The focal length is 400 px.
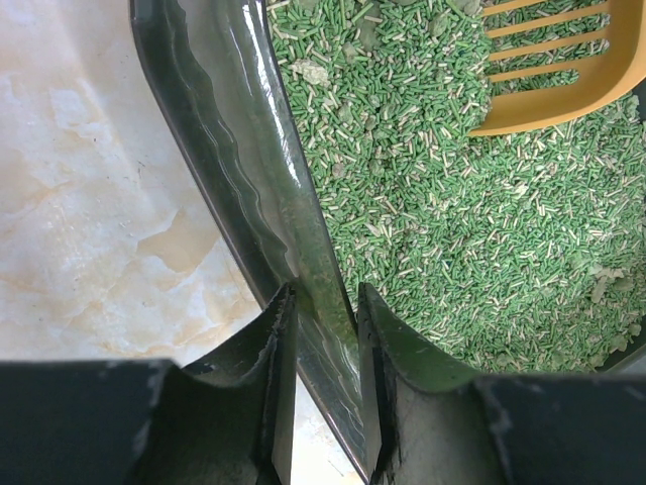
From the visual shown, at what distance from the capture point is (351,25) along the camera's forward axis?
17.7 cm

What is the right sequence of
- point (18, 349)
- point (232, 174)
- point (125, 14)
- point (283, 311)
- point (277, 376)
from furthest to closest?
point (18, 349)
point (125, 14)
point (232, 174)
point (283, 311)
point (277, 376)

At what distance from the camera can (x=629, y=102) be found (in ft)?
0.756

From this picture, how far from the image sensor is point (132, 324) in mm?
209

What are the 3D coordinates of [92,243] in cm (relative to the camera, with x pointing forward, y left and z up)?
(19.4, 11.7, 0.0)

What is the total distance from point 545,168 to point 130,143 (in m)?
0.223

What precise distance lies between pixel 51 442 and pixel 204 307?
0.195 meters

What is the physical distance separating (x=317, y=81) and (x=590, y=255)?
20.8 centimetres

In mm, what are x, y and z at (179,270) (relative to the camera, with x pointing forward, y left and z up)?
(209, 79, -14)

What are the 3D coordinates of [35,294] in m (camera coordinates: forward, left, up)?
(0.192, 0.144, -0.025)

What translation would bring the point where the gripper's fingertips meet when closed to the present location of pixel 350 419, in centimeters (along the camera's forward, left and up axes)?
(2.4, -0.9, -5.9)

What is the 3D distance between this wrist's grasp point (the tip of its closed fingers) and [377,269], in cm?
5.7

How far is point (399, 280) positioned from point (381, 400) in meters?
0.126

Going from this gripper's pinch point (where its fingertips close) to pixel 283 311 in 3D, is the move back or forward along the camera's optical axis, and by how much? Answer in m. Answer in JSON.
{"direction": "back", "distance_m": 0.035}

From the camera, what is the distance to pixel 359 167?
19.0cm

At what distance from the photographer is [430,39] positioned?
18.7cm

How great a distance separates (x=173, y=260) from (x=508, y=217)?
191mm

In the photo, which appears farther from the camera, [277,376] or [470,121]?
[470,121]

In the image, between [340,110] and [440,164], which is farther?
[440,164]

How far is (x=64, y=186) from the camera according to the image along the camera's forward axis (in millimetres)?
184

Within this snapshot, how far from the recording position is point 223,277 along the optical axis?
0.710 feet

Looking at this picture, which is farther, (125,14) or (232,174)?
(125,14)

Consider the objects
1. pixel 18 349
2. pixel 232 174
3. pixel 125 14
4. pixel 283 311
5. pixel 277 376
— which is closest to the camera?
pixel 277 376

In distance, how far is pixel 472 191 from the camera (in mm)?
216

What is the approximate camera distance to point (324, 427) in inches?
10.22

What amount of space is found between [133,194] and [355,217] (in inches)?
4.33

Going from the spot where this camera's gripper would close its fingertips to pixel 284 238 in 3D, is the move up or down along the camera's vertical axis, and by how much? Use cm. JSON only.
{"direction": "up", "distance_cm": 2.1}
